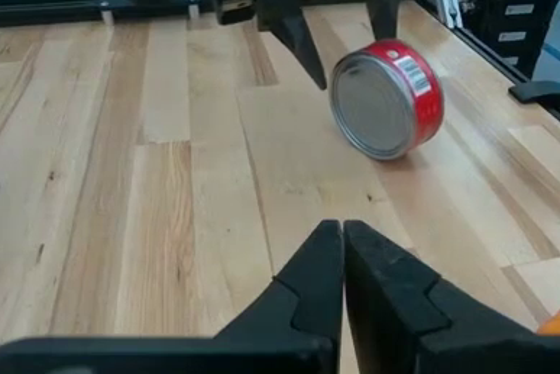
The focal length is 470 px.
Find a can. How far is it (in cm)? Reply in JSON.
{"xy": [388, 94], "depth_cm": 32.1}
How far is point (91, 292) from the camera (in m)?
0.263
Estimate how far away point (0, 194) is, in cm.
32.9
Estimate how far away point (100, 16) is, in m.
0.596
